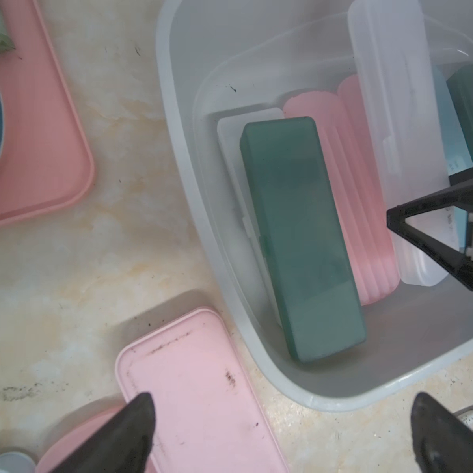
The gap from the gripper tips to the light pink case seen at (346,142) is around 10.1 in.
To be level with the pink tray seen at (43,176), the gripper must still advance 6.6 in.
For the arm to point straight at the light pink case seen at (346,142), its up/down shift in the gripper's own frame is 2.2 in up.
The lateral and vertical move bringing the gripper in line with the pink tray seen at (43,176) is 7.8 in to the left and 1.5 in up.
